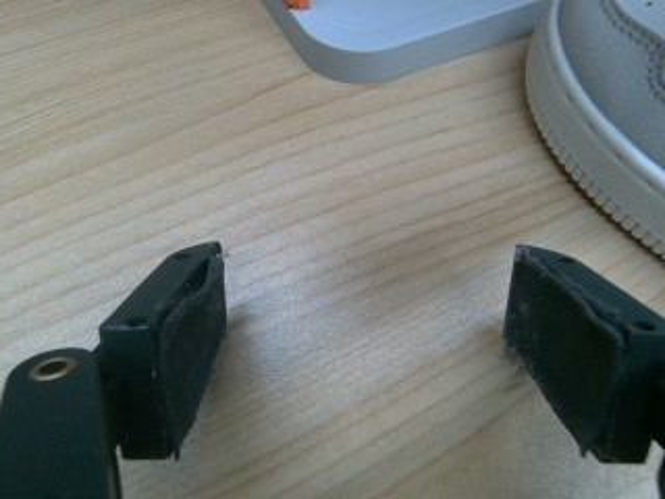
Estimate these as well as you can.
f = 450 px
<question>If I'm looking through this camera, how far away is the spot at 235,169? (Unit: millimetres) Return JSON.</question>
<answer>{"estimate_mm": 128}</answer>
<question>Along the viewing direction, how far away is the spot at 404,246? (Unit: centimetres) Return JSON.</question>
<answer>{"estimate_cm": 11.7}</answer>
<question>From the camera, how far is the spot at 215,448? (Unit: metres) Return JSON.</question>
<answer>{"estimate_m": 0.092}</answer>
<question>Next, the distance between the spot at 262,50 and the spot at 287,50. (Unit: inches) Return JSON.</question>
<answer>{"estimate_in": 0.3}</answer>
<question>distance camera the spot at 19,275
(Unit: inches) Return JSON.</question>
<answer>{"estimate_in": 4.3}</answer>
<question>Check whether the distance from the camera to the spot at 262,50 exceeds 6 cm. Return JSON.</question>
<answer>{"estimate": true}</answer>
